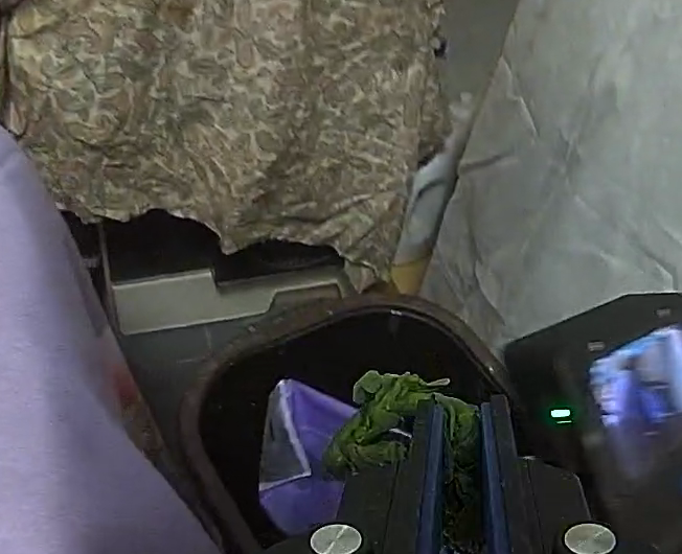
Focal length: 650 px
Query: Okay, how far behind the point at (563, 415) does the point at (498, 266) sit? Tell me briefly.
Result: Something like 46.2 cm.
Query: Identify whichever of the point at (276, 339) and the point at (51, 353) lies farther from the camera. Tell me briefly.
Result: I think the point at (276, 339).
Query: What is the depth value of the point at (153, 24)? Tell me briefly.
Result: Its depth is about 63.2 cm.
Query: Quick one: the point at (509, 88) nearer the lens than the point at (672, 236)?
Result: no
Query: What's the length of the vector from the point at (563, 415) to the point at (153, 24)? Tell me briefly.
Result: Just about 60.4 cm.
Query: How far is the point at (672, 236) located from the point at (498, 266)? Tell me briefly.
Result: About 21.5 cm apart.
